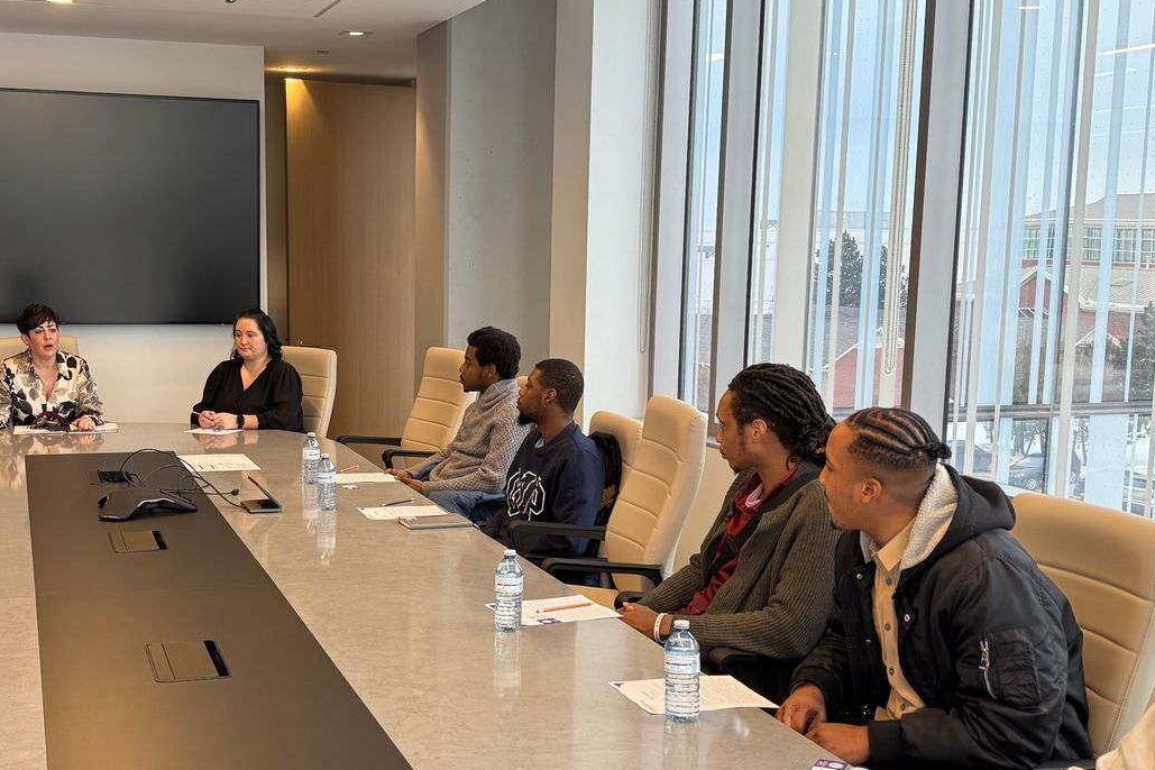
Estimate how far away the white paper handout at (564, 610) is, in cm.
320.1
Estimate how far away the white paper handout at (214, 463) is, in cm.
552.7
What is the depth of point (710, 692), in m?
2.602
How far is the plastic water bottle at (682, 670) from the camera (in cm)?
243.4
